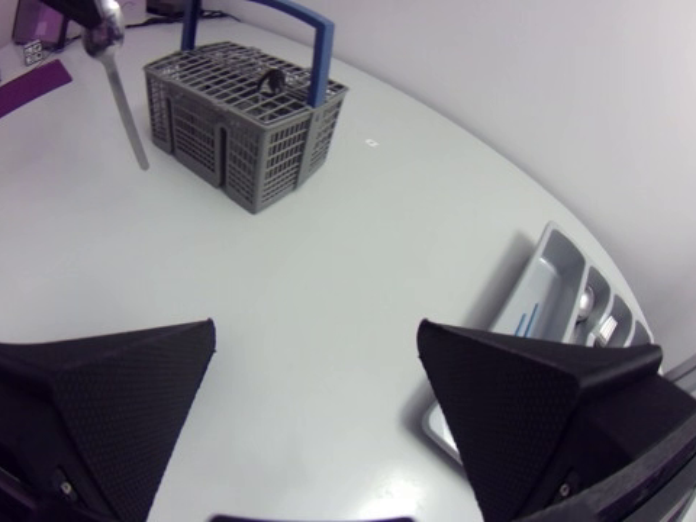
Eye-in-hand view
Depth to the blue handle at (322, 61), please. ~262 millimetres
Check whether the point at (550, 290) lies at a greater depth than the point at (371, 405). Yes
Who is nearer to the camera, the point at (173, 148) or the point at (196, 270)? The point at (196, 270)
